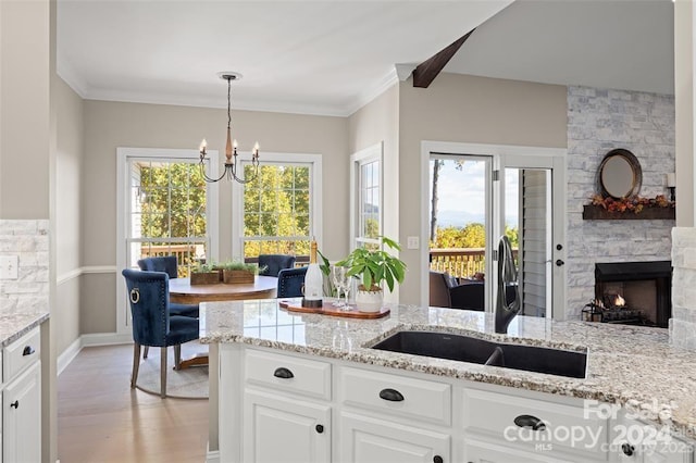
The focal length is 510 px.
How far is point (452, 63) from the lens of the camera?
4711 mm

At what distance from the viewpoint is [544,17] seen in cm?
421

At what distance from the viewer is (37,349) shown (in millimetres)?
2424

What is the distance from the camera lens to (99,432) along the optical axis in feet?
10.7

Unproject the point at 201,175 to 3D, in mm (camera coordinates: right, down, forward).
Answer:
(-1650, -632, 5801)

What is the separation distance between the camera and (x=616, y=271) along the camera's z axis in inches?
210

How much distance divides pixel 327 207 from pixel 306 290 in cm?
362

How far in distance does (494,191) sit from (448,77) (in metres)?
1.18

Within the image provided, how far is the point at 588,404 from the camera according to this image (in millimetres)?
1428

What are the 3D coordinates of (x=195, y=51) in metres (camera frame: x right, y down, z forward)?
(-1.25, -1.48, 4.22)

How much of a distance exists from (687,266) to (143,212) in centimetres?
523

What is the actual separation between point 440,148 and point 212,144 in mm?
2590

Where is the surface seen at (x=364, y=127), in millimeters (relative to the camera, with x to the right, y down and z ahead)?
(185, -1141, 5648)

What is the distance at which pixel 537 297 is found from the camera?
5250 millimetres

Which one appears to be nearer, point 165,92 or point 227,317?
point 227,317

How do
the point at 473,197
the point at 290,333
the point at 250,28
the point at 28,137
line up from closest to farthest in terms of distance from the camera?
the point at 290,333 → the point at 28,137 → the point at 250,28 → the point at 473,197

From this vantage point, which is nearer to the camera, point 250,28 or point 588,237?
point 250,28

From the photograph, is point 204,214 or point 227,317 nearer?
point 227,317

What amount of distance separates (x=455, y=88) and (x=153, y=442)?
3842 millimetres

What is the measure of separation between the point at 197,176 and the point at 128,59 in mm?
1647

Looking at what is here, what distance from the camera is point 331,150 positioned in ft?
20.2

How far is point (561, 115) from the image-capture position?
17.0 ft

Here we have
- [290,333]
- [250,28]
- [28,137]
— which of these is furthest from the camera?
[250,28]
